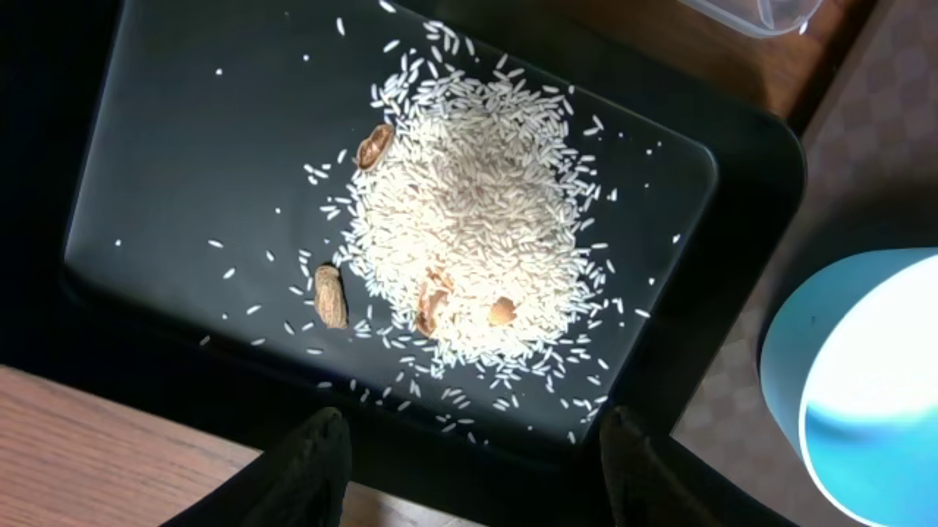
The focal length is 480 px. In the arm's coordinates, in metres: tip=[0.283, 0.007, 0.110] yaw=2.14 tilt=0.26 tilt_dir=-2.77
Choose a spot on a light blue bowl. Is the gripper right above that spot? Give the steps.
Light blue bowl: pixel (847, 368)
Going straight down, the gripper lands at: (457, 291)
Gap right in the picture ≈ 0.185 m
Gap up in the picture ≈ -0.039 m
Picture right, in the arm's axes = (cos(yaw), sin(yaw)) = (cos(2.14), sin(2.14)) = (-0.539, 0.842)
Picture up, in the arm's axes = (-sin(yaw), cos(yaw)) = (-0.842, -0.539)
Move = gap right · picture right + gap up · picture up = 0.185 · (-0.539, 0.842) + (-0.039) · (-0.842, -0.539) = (-0.067, 0.177) m
Target = tip + move = (0.283, 0.007) + (-0.067, 0.177) = (0.216, 0.184) m
Distance to move = √((-0.067)² + 0.177²) = 0.189 m
Lined up (within 0.02 m)? 0.189 ≥ 0.02, so no
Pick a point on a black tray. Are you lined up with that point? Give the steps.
Black tray: pixel (216, 387)
Going straight down, the gripper lands at: (457, 291)
Gap right in the picture ≈ -0.101 m
Gap up in the picture ≈ -0.039 m
Picture right, in the arm's axes = (cos(yaw), sin(yaw)) = (cos(2.14), sin(2.14)) = (-0.539, 0.842)
Picture up, in the arm's axes = (-sin(yaw), cos(yaw)) = (-0.842, -0.539)
Move = gap right · picture right + gap up · picture up = -0.101 · (-0.539, 0.842) + (-0.039) · (-0.842, -0.539) = (0.087, -0.064) m
Target = tip + move = (0.283, 0.007) + (0.087, -0.064) = (0.370, -0.057) m
Distance to move = √(0.087² + (-0.064)²) = 0.108 m
Lined up (within 0.02 m)? 0.108 ≥ 0.02, so no
